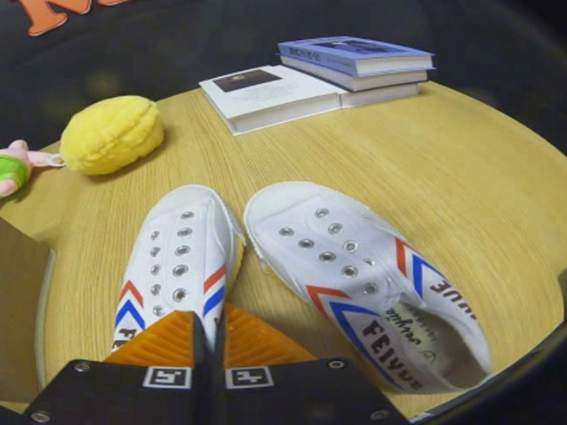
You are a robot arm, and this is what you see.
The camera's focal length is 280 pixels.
Please tell me the depth of the yellow plush cushion at x=112, y=134 as seen from the camera. (in cm) -> 28.4 cm
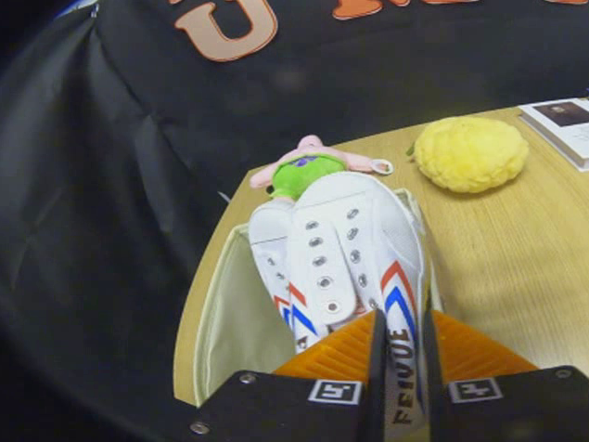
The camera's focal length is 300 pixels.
Please tell me the depth of the open storage box at x=230, y=319 as seen from the camera. (in cm) -> 27.2 cm
